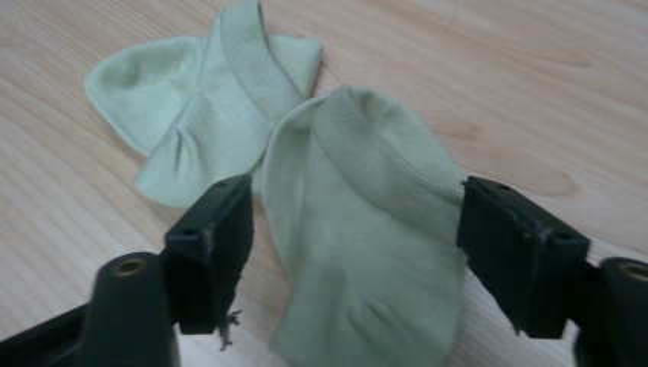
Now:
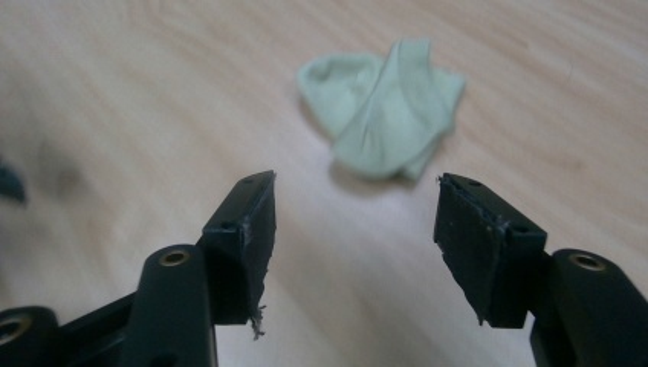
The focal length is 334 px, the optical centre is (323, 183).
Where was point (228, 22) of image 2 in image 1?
[10, 23]
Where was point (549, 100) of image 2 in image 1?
[430, 50]
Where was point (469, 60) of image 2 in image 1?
[327, 17]
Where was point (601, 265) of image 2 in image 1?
on the gripper
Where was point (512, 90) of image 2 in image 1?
[383, 47]
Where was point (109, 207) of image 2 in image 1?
out of view
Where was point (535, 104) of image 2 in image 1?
[413, 59]
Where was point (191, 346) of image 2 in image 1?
on the gripper
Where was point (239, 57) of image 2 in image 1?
[23, 69]
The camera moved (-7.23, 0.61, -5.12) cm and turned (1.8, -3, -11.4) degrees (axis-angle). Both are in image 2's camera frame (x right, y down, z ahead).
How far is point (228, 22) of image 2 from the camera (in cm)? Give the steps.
Match in image 1: (10, 23)
Lens distortion: small
With the camera's turn undone = (10, 23) rotated by (-1.8, 3, 11.4) degrees = (80, -11)
Disparity in x = 80 - 228 = -148 px
Pixels from centre = 80 - 323 = -243 px
Depth = (focal length * move right - pixels from centre * move ahead) / disparity = (334 * (-7.23) - (-243) * (-5.12)) / (-148) = (-2414.82 - 1244.16) / (-148) = -3658.98 / (-148) = 24.7 cm
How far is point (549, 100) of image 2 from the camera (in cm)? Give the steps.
Match in image 1: (430, 50)
Lens distortion: small
With the camera's turn undone = (430, 50) rotated by (-1.8, 3, 11.4) degrees = (472, 85)
Disparity in x = 472 - 549 = -77 px
Pixels from centre = 472 - 323 = 149 px
Depth = (focal length * move right - pixels from centre * move ahead) / disparity = (334 * (-7.23) - 149 * (-5.12)) / (-77) = (-2414.82 - (-762.88)) / (-77) = -1651.94 / (-77) = 21.5 cm
